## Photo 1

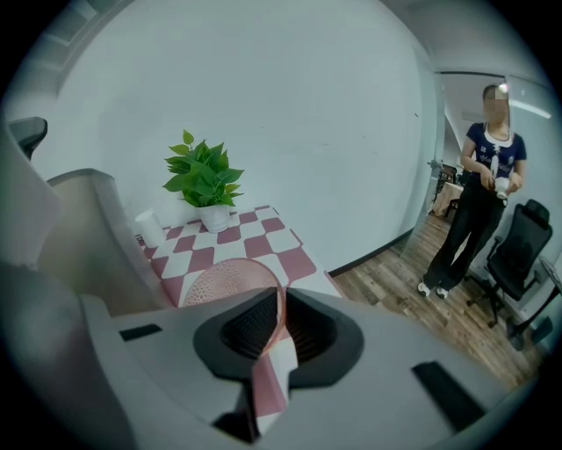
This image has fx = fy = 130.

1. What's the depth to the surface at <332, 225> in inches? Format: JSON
{"result_in": 29.3}
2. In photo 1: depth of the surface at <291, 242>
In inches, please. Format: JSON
{"result_in": 13.3}
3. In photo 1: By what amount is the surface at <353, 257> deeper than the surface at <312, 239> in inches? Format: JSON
{"result_in": 10.8}
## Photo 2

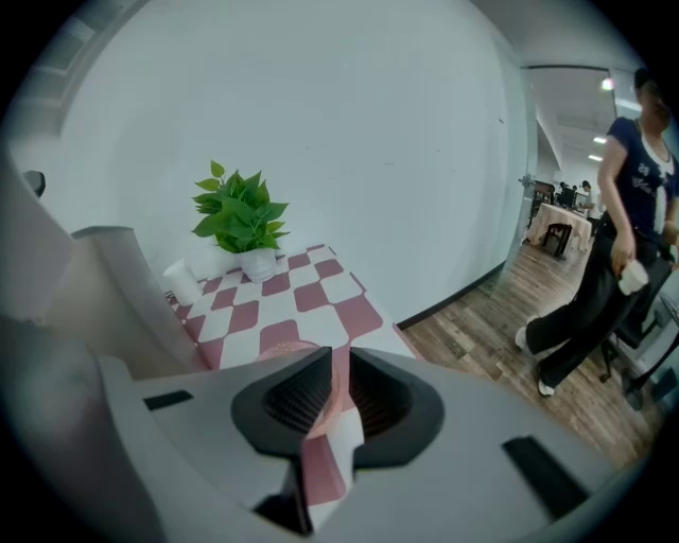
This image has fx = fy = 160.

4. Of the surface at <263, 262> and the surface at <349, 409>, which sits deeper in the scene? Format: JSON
{"result": "surface at <263, 262>"}
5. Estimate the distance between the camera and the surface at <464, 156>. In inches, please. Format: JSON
{"result_in": 22.5}
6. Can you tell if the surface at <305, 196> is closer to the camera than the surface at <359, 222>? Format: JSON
{"result": true}
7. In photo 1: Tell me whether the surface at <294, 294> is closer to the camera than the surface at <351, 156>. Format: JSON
{"result": true}
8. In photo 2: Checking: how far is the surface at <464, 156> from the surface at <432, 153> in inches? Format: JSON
{"result_in": 9.8}
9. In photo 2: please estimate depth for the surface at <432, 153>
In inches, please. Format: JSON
{"result_in": 20.4}
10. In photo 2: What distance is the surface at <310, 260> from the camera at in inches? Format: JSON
{"result_in": 17.9}
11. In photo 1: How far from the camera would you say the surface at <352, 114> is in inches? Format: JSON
{"result_in": 19.2}
